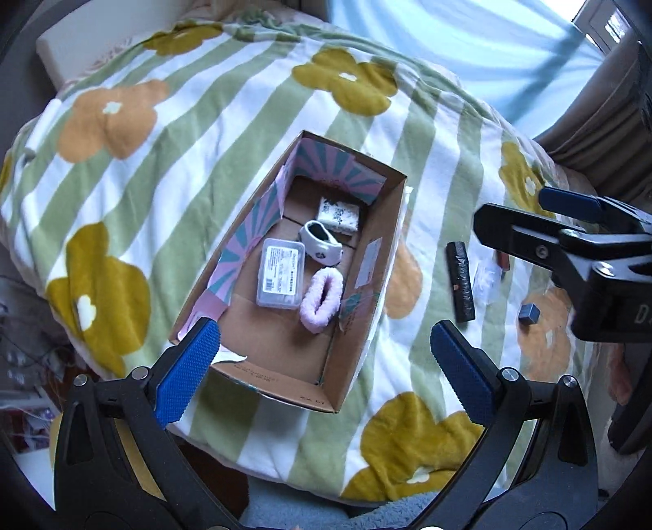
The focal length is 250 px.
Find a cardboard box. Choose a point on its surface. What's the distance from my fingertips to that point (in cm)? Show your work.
Where the fingertips would meet: at (325, 315), depth ≈ 13.1 cm
Cardboard box: at (290, 365), depth ≈ 29.6 cm
Forward = object depth - fingertip depth = 29.6 - 13.1 = 16.5 cm
Right of the fingertips ≈ -4.6 cm
Down from the fingertips ≈ 11.4 cm
Distance = √(forward² + right² + down²) = √(16.5² + (-4.6)² + 11.4²) = 20.6 cm
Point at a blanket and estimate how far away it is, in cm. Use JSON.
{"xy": [153, 153], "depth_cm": 34.2}
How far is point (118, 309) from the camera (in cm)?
24.5
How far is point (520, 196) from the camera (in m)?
0.49
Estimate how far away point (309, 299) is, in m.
0.29
